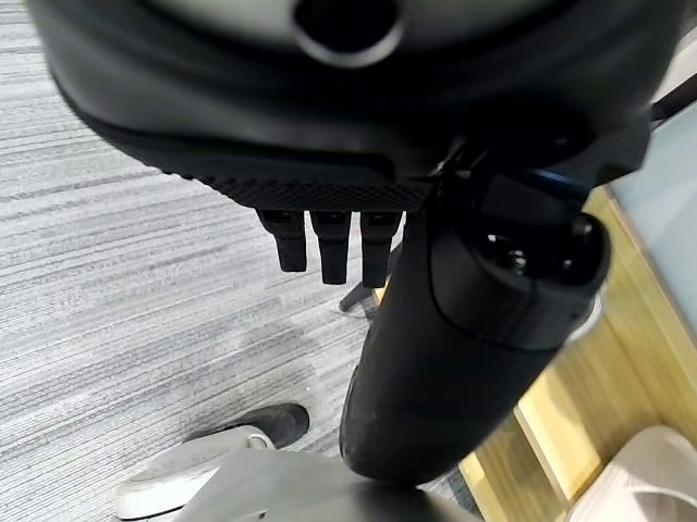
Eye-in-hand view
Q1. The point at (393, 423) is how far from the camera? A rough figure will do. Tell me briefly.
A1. Looks like 3 inches.

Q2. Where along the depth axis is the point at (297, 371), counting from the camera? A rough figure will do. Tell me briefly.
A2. About 22 inches from the camera.

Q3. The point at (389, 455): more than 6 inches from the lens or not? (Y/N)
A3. N.

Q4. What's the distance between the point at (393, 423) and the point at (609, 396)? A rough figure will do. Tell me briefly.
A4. Estimated: 17 inches.

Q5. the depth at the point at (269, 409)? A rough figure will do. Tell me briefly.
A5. About 21 inches.

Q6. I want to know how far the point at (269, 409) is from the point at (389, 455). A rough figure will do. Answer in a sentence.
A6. I get 19 inches.

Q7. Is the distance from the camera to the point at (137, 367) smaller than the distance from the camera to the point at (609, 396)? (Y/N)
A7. N.

